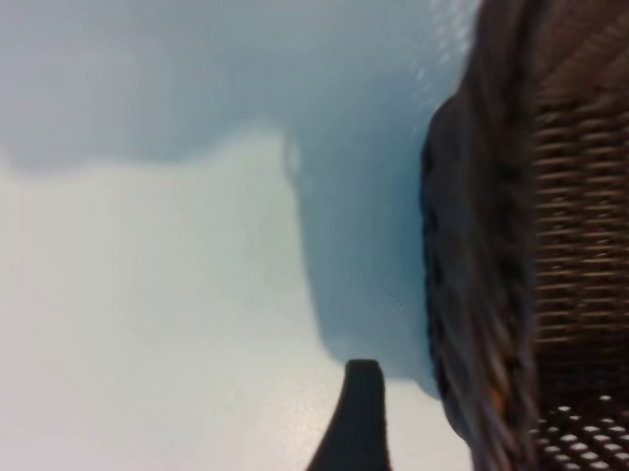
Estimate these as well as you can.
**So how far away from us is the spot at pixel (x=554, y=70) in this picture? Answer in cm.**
22.6 centimeters

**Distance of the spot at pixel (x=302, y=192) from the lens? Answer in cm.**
22.1 centimeters

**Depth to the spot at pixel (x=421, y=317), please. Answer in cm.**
24.4 centimeters

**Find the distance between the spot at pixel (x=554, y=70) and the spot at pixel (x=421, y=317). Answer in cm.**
12.7 centimeters

